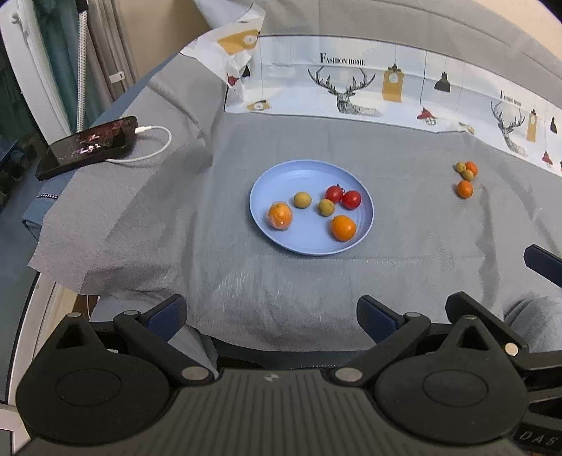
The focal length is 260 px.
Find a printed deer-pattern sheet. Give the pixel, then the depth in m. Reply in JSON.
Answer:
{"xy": [351, 87], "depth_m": 0.633}

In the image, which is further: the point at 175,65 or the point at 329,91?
the point at 329,91

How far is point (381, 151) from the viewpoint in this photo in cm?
51.1

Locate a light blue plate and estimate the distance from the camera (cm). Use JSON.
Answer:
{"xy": [278, 175], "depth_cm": 44.1}

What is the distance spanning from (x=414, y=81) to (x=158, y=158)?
0.70 m

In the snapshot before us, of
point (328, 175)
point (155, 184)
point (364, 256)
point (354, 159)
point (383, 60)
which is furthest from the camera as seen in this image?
point (383, 60)

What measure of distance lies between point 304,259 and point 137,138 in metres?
0.28

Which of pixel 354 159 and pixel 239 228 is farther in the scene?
pixel 354 159

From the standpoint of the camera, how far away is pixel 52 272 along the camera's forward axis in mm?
197

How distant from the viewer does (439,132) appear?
0.55 m

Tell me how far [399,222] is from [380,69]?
0.48 m

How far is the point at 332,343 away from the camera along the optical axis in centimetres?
30.4

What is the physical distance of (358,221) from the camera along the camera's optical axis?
1.292ft

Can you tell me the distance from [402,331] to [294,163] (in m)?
0.40

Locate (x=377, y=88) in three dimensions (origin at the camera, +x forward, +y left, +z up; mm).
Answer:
(619, -295, 418)

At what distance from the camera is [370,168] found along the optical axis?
47.9cm

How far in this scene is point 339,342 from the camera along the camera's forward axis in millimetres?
304

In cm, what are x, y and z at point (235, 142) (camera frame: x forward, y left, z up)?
(52.7, 8.1, 19.5)

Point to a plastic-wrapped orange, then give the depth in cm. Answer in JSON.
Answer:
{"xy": [280, 215], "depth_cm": 36.6}

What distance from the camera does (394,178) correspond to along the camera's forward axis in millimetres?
465

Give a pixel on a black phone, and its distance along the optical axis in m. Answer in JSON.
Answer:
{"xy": [88, 145], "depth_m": 0.263}
